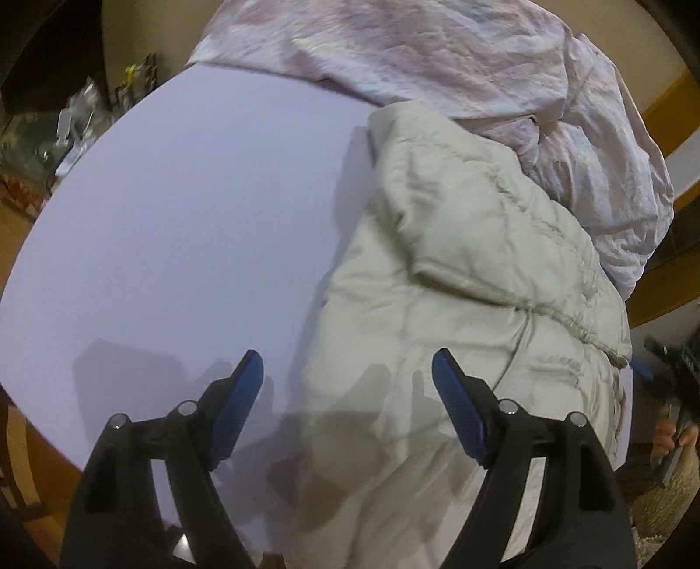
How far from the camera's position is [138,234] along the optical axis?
16.2cm

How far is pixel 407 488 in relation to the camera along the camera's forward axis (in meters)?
0.123

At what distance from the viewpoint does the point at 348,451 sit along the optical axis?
0.129 metres

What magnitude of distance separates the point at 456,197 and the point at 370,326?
11.1 cm

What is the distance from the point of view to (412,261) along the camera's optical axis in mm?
180

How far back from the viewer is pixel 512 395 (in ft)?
0.502

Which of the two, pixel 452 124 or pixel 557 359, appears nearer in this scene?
pixel 557 359

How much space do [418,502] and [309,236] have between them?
0.208m

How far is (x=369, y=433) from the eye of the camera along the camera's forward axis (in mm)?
135

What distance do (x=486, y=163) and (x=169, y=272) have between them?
0.288 m

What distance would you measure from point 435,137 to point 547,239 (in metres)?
0.138

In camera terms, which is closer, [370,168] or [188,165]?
[188,165]

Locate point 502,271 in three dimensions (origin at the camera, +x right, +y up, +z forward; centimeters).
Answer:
(11.4, 1.1, 17.8)

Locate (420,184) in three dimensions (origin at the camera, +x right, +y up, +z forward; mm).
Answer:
(51, 73, 179)

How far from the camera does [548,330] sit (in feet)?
0.630

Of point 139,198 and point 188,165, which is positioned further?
point 188,165

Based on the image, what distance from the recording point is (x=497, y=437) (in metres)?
0.063
